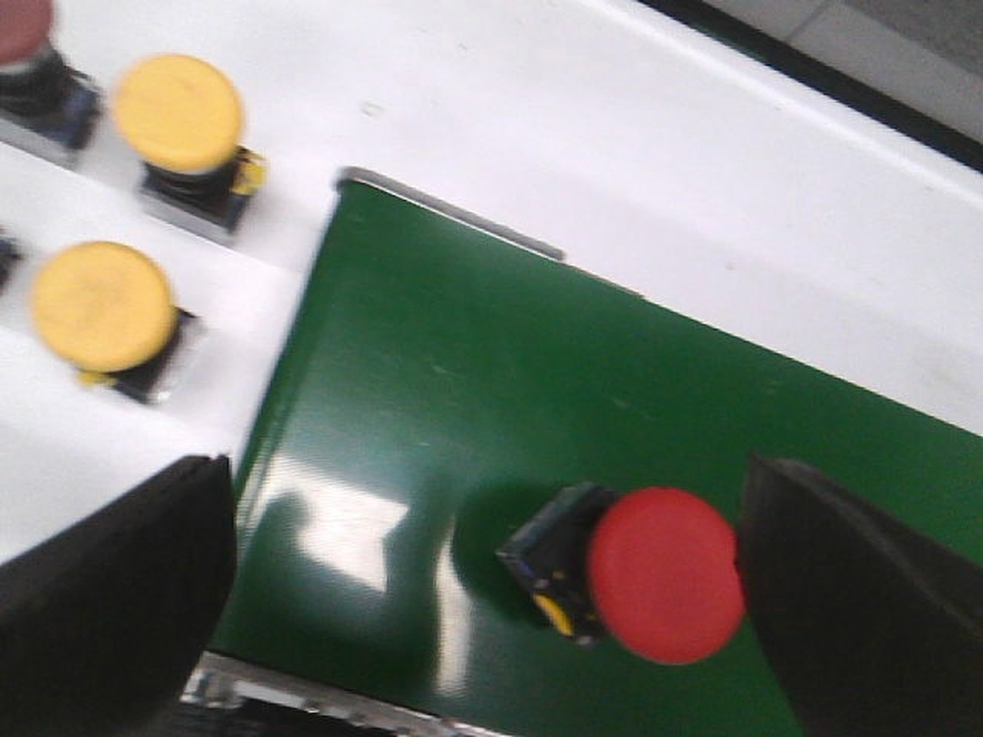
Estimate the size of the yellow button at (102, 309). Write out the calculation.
True size ≈ 3.8 cm
Edges: (83, 245), (121, 369)
Size in the image = √((121 - 83)² + (369 - 245)²) = 130 px
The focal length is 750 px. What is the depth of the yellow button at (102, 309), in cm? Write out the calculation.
Depth = focal length × true size / size in the image = 750 × 3.8 / 130 = 21.9 cm
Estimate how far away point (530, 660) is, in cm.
23.1
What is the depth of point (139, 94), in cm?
23.2
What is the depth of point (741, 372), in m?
0.273
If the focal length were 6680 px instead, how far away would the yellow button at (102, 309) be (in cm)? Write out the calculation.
Depth = focal length × true size / size in the image = 6680 × 3.8 / 130 = 195.3 cm
